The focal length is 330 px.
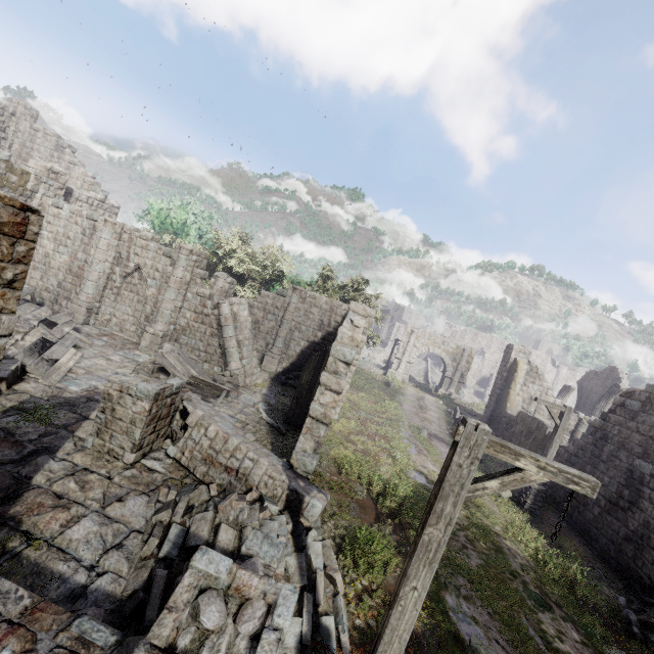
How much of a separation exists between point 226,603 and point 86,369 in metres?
12.3

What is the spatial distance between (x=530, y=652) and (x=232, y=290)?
22250 millimetres

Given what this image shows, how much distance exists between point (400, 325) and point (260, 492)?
5998 centimetres

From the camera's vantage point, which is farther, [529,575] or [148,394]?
[529,575]

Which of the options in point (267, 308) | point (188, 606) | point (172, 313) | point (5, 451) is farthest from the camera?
point (267, 308)

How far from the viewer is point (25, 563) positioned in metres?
5.25

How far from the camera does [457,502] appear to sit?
3840mm

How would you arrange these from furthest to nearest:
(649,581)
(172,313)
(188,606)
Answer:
(172,313) → (649,581) → (188,606)

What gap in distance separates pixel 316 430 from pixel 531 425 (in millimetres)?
16234

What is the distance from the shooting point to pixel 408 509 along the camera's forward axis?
10758mm

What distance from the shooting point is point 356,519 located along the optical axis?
9.17 metres

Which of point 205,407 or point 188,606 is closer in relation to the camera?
point 188,606

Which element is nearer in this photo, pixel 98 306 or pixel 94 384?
pixel 94 384

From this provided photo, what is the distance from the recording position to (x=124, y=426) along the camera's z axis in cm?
823

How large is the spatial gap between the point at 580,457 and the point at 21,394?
2180 cm

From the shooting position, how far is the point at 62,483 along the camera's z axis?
7039 mm

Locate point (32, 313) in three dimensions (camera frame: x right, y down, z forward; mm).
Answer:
(-12319, -576, 13664)

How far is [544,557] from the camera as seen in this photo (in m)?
10.4

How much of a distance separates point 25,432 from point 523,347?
94.9 ft

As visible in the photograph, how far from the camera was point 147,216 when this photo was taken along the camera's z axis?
29906mm

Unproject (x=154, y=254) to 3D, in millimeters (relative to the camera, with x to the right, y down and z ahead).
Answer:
(-9577, -4007, 18188)

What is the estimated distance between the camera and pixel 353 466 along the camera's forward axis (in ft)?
38.8

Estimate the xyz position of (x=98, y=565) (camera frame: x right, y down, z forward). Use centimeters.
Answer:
(-392, 410, 562)
